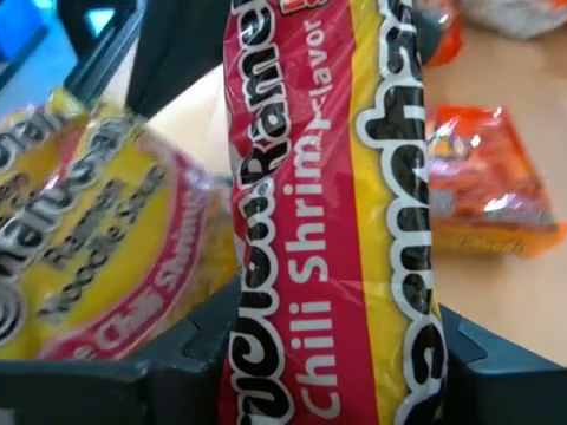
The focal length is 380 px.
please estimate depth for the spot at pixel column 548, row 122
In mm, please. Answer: around 307 millimeters
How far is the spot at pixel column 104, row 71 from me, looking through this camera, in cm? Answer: around 33.8 centimeters
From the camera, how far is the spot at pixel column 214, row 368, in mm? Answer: around 58 millimeters
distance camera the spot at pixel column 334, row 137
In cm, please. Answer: around 6.8 centimeters
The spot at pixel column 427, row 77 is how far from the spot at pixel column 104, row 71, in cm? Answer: around 28.8 centimeters
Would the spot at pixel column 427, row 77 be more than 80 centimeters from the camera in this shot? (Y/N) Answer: N
